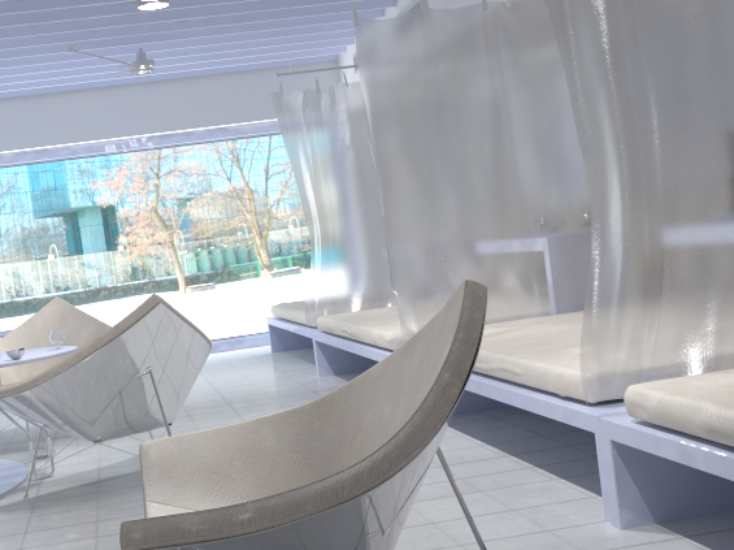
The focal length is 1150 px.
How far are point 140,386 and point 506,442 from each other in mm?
1436

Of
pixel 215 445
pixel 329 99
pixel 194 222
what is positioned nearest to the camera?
pixel 215 445

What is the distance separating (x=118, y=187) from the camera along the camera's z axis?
1170cm

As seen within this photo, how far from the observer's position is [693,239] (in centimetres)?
326

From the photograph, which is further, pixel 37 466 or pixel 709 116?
pixel 37 466

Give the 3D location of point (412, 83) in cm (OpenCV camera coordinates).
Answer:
(20, -87, 536)

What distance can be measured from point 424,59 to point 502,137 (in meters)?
0.51

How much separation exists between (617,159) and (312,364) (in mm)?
5301

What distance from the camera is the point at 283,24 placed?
8485 mm

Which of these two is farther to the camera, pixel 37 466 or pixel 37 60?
pixel 37 60

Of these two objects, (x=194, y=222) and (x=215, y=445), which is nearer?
(x=215, y=445)

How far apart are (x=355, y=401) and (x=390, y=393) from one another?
134 mm

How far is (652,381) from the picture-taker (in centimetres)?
306

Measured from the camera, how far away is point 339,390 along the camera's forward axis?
2597 millimetres

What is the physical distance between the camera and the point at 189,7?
7301 mm

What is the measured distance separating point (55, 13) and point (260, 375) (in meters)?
2.78

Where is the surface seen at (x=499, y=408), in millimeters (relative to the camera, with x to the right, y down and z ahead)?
(605, 617, 5372)

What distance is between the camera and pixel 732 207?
325cm

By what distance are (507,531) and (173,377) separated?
1.72 meters

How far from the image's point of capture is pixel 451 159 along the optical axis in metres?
5.41

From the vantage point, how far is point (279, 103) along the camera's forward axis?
24.5 ft

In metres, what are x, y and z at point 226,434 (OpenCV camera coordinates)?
(-0.32, 0.37, 2.62)

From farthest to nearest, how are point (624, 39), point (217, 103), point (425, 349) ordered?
point (217, 103) → point (624, 39) → point (425, 349)
